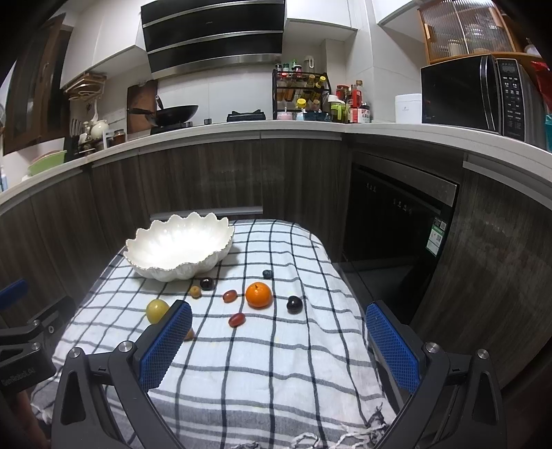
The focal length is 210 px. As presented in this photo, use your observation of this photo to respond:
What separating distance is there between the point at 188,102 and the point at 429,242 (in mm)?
1543

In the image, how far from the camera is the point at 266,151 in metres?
0.858

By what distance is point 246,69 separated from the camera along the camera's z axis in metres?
1.074

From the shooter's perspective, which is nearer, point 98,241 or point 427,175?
point 427,175

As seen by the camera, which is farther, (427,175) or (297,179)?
(297,179)

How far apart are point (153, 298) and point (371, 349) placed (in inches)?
16.11

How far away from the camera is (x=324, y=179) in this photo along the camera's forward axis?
0.933 m

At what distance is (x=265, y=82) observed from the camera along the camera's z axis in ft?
3.725

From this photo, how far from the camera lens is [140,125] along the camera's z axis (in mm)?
1143

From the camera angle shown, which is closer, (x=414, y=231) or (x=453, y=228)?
(x=453, y=228)

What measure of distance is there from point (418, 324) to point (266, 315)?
1.427 feet

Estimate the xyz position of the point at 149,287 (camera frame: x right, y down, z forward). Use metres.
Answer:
(-0.285, 0.109, 0.399)

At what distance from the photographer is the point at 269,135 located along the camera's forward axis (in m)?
0.825

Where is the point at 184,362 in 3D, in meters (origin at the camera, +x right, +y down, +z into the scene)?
(-0.138, 0.181, 0.250)

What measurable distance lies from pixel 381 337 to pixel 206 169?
0.937 metres

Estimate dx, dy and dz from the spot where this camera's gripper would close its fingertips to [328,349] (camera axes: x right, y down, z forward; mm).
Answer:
(67, 117, 132)

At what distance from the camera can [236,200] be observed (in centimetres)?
95.4

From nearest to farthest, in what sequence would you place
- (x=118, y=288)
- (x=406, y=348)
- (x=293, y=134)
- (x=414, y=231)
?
(x=406, y=348) → (x=118, y=288) → (x=414, y=231) → (x=293, y=134)

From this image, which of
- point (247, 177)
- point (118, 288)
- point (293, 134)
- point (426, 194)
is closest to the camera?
point (118, 288)

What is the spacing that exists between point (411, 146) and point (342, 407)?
0.583 m

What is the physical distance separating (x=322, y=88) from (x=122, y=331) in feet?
4.592

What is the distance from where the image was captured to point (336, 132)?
834 millimetres

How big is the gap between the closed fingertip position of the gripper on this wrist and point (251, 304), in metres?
0.245

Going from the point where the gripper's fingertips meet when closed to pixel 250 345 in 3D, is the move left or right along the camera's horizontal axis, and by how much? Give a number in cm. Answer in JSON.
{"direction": "left", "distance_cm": 4.3}

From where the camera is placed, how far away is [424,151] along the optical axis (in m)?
0.399

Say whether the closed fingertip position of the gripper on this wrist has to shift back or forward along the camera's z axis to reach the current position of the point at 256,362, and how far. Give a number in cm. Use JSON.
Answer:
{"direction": "forward", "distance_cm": 13.0}

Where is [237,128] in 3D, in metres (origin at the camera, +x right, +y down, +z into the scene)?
(-0.169, -0.450, 0.781)
